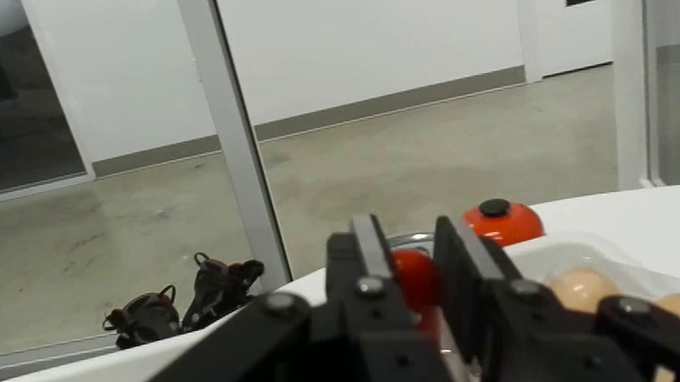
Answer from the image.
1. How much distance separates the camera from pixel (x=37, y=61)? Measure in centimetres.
241.9
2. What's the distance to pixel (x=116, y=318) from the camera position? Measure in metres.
1.450
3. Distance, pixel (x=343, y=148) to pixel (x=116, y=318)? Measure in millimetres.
1374
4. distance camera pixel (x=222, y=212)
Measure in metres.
2.196
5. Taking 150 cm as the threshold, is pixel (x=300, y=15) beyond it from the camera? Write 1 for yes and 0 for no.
1
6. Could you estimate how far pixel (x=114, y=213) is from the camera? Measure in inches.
94.0
